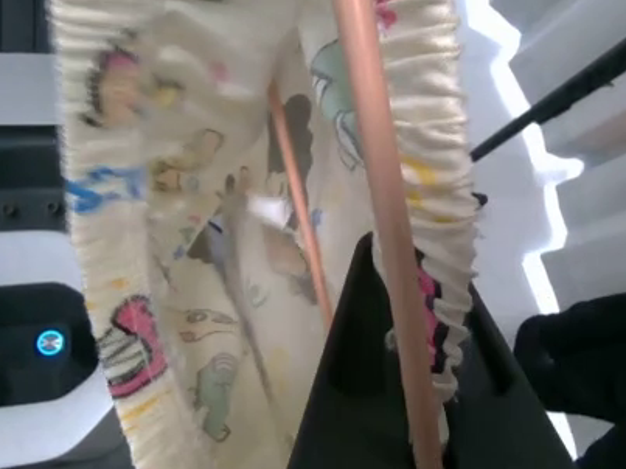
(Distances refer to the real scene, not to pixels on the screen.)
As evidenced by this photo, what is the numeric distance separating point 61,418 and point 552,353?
0.707m

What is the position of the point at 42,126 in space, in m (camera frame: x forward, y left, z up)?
(0.327, 0.166, 0.067)

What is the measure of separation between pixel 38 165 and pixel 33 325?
10.0cm

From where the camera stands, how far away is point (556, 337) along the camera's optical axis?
0.776 metres

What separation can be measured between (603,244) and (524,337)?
35.9 cm

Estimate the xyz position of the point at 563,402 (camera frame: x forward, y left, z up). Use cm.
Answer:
(65.1, -34.2, -23.0)

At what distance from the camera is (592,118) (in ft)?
3.794

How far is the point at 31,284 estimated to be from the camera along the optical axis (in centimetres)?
31.9

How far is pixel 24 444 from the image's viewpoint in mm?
295

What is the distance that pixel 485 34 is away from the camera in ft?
4.614

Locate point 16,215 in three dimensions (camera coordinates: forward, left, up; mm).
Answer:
(331, 185, 12)

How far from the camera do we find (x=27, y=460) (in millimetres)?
293

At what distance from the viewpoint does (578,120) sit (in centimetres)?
120.3

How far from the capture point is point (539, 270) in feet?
4.087

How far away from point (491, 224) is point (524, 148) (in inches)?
10.15

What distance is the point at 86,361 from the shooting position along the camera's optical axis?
312 millimetres

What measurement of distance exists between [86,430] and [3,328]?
82 millimetres
